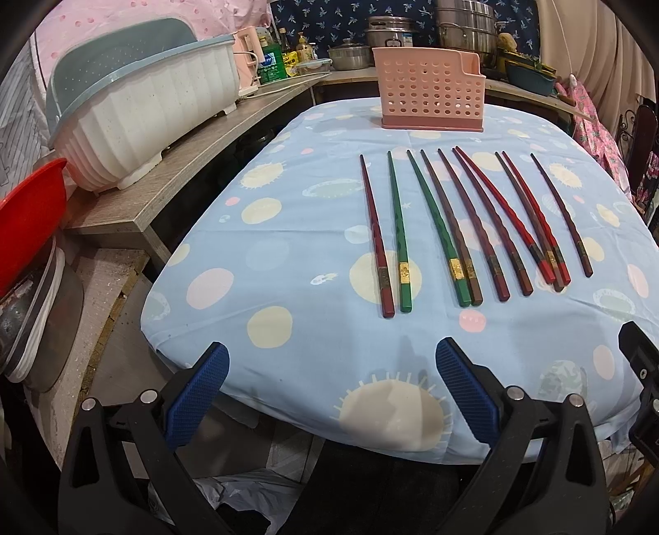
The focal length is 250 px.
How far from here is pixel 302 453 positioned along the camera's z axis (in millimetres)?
645

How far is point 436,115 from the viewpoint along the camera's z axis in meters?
0.338

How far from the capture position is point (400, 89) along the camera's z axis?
1.044ft

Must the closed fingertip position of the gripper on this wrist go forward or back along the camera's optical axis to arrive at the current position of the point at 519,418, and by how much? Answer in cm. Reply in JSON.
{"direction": "back", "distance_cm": 8.1}

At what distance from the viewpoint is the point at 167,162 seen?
1.004ft

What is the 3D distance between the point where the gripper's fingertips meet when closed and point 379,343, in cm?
4.1

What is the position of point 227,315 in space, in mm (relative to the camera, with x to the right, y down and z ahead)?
(-81, 38, 186)

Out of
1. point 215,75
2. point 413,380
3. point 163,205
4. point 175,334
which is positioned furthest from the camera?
point 215,75

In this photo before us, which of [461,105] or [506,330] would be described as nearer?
[506,330]

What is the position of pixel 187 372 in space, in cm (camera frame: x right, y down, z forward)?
(-5.5, 4.1, 8.0)

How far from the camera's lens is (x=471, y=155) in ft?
0.929

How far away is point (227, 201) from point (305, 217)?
0.425ft

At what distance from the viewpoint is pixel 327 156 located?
1.090 feet

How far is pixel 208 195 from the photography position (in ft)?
2.345

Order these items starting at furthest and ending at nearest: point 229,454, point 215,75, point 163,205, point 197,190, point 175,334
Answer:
point 197,190 > point 229,454 > point 215,75 > point 163,205 > point 175,334

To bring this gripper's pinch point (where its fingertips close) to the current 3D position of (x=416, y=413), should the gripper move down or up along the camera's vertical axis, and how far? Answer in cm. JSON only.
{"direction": "down", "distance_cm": 5.0}

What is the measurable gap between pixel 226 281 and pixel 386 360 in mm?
149

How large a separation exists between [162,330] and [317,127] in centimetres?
41.9

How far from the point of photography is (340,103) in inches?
21.16

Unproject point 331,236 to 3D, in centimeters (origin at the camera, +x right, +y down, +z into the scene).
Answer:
(0.1, -2.8, 22.5)

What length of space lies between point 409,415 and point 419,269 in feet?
0.349

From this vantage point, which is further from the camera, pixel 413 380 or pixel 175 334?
pixel 175 334

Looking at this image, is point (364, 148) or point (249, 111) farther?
point (249, 111)

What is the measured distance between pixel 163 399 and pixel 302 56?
135.6cm

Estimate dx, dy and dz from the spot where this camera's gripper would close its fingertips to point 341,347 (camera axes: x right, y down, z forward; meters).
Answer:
(0.007, 0.017, 0.025)

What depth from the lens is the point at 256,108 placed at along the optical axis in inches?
16.52

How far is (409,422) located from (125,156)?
1.443 feet
